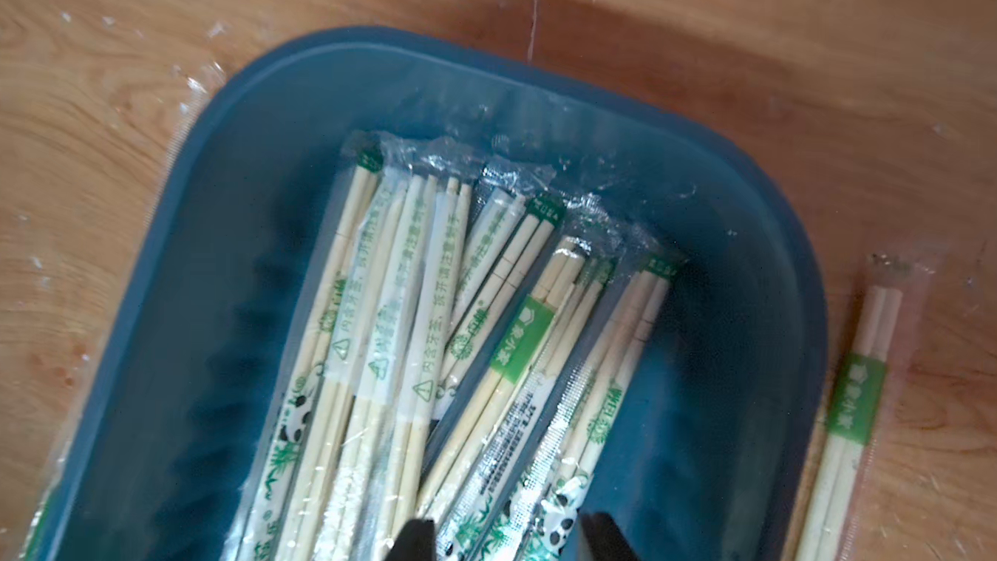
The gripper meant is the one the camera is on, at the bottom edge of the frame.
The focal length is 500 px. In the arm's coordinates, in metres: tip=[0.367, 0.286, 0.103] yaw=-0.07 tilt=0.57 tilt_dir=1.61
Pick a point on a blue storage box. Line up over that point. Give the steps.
Blue storage box: pixel (701, 463)
Going straight down, the gripper lands at: (526, 441)
Offset right in the image ≈ 0.053 m
Offset up in the image ≈ 0.001 m
Image right, in the arm's axes = (cos(yaw), sin(yaw)) = (cos(-0.07), sin(-0.07)) = (0.998, -0.070)
Image up, in the arm's axes = (-sin(yaw), cos(yaw)) = (0.070, 0.998)
Move = offset right · image right + offset up · image up = 0.053 · (0.998, -0.070) + 0.001 · (0.070, 0.998) = (0.053, -0.003) m
New position = tip + move = (0.367, 0.286) + (0.053, -0.003) = (0.420, 0.283) m
Distance to move = √(0.053² + (-0.003)²) = 0.053 m
Lined up to begin with (within 0.02 m)? 0.053 ≥ 0.02, so no
